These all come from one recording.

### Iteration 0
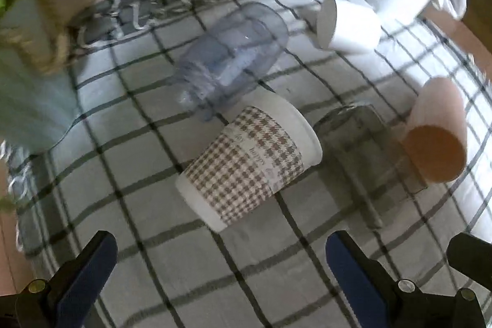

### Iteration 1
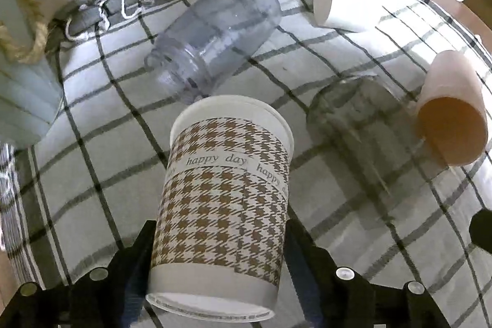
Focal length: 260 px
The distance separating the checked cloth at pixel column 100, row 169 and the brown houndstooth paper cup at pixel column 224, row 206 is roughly 152 mm.
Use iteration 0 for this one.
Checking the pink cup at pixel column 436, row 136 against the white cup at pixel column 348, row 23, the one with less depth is the pink cup.
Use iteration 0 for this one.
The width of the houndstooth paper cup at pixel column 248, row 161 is 57 mm.
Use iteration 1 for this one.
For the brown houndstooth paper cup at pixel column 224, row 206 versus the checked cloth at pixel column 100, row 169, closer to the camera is the brown houndstooth paper cup.
